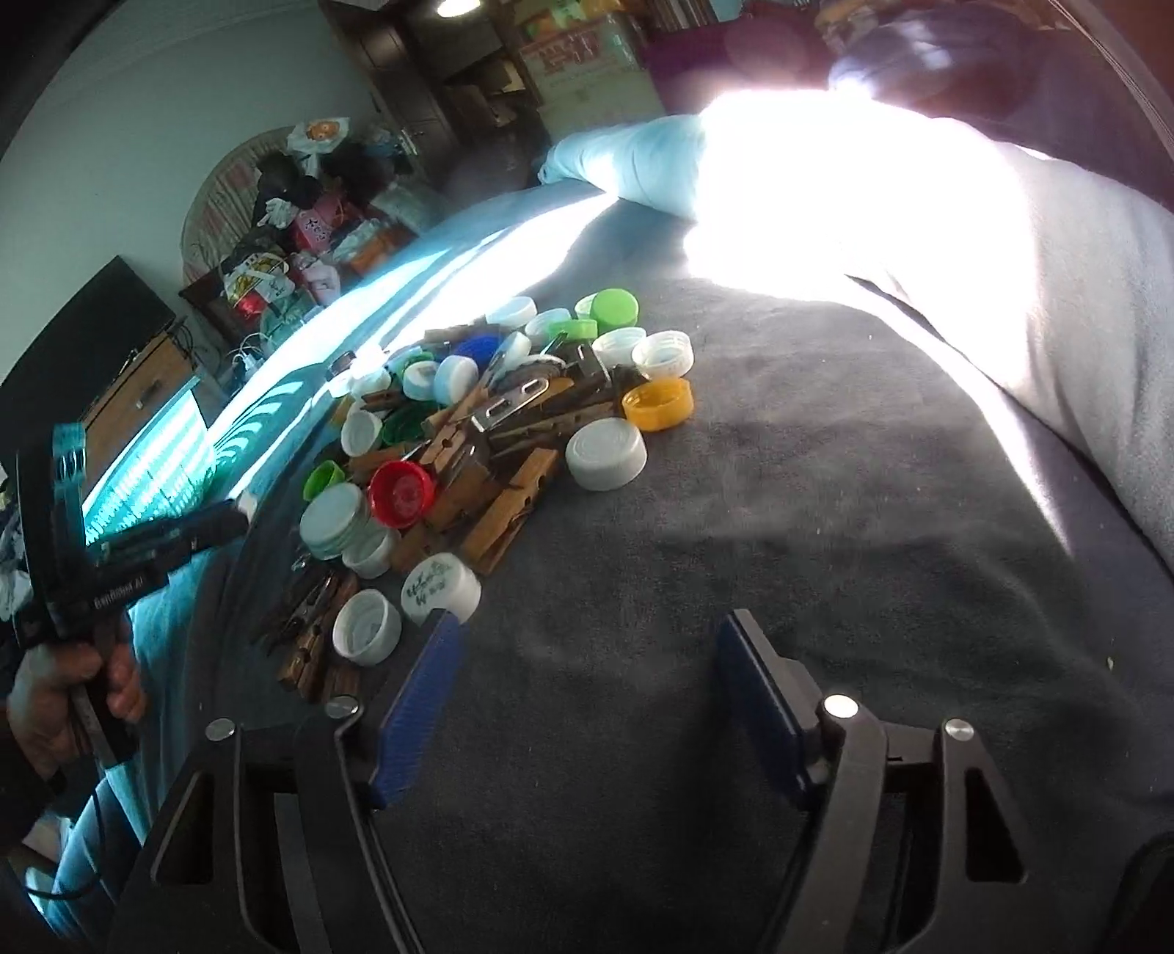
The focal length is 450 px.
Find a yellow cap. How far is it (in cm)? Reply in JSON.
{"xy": [658, 405], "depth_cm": 18.8}
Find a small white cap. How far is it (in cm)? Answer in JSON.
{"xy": [605, 452], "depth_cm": 17.5}
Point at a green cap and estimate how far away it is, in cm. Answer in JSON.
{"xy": [613, 310], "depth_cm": 25.7}
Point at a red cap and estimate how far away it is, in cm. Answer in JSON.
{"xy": [401, 492], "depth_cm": 18.9}
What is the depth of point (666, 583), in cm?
13.8
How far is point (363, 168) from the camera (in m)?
1.494
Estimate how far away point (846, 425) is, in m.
0.151
